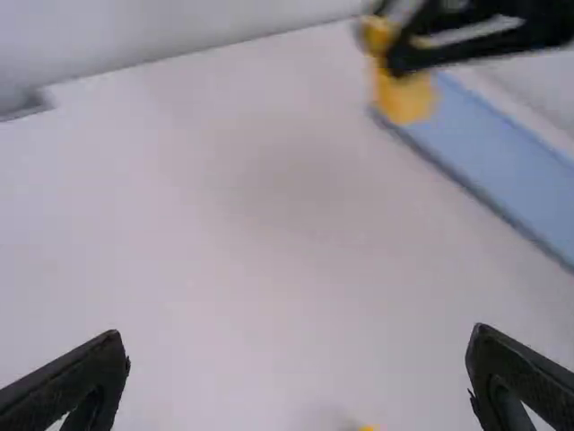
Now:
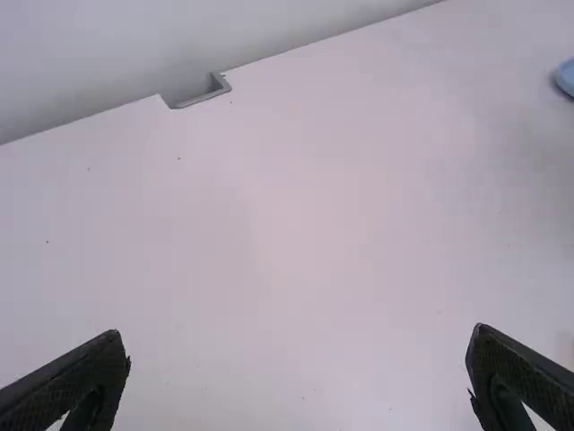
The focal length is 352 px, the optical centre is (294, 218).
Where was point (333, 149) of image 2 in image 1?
[172, 171]
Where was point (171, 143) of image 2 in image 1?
out of view
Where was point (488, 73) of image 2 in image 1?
[320, 100]
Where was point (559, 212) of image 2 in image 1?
[376, 220]
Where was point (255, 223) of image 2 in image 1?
[82, 254]
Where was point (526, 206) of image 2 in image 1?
[351, 216]
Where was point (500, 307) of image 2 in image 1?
[331, 309]
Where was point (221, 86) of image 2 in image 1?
[41, 102]
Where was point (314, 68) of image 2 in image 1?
[153, 88]
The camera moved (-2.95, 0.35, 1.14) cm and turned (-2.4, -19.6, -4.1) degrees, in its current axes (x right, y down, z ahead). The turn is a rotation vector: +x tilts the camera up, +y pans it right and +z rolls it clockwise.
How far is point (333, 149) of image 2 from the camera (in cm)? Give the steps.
Same point in image 1: (172, 171)
Lens distortion: small
With the camera's turn undone = (172, 171) rotated by (2.4, 19.6, 4.1) degrees = (300, 155)
Parallax in x = 300 − 333 = -33 px
Pixels from centre = 300 − 294 = 6 px
Depth = (focal length × move right − pixels from centre × move ahead) / parallax = (352 × (-2.95) − 6 × 1.14) / (-33) = (-1038.4 − 6.84) / (-33) = -1045.24 / (-33) = 31.7 cm
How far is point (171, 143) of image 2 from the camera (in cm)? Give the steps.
Same point in image 1: out of view, so can't triangulate
Estimated depth ≈ 30.8 cm
